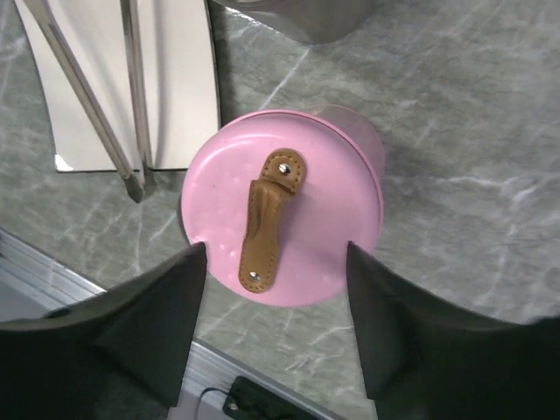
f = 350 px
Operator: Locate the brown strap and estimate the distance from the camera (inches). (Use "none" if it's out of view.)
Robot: (267, 219), 6.4 inches
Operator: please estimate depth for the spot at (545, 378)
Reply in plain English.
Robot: It's roughly 1.5 inches from the lens.
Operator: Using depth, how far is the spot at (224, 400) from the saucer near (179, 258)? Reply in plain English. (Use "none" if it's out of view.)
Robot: none
